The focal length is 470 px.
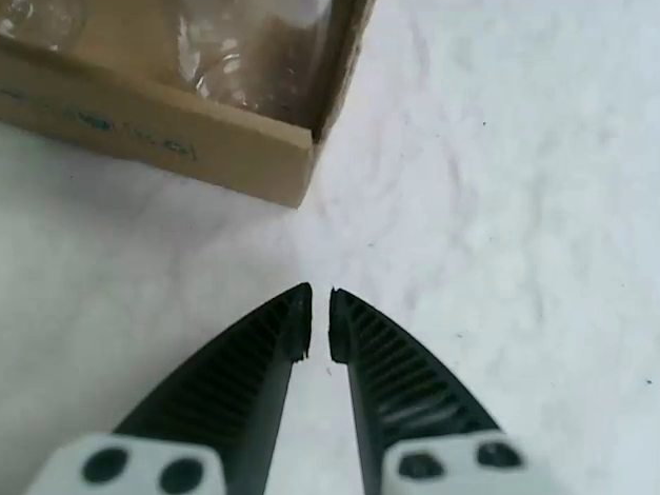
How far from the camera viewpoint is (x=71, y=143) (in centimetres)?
16.0

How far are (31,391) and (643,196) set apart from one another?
0.225 metres

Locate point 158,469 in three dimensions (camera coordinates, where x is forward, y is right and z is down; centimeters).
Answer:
(7.4, -2.6, 3.4)

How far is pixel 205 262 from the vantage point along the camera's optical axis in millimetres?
157

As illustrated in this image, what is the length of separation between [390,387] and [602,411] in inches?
4.32

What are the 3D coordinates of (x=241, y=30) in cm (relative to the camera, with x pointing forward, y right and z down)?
(17.8, -3.3, -8.1)

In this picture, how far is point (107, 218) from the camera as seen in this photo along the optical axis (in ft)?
0.515

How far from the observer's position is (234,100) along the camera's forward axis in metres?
0.171

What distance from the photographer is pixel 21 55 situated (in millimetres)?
107

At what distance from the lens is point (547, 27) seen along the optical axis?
0.198 m

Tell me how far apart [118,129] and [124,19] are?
68 millimetres

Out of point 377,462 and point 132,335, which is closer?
point 377,462

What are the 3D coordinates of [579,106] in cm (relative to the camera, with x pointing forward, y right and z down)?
(19.1, 10.1, -5.7)

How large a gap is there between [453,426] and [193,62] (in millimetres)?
152

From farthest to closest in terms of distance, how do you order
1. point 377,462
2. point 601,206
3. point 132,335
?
1. point 601,206
2. point 132,335
3. point 377,462

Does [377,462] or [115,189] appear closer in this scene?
[377,462]

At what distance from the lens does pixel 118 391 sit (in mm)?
145

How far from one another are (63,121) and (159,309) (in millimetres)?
62

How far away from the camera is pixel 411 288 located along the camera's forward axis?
16.4 cm

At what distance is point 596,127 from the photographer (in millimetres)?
190

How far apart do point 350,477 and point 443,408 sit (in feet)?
0.237

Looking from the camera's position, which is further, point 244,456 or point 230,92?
point 230,92

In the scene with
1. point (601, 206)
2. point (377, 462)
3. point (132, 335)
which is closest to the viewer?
point (377, 462)
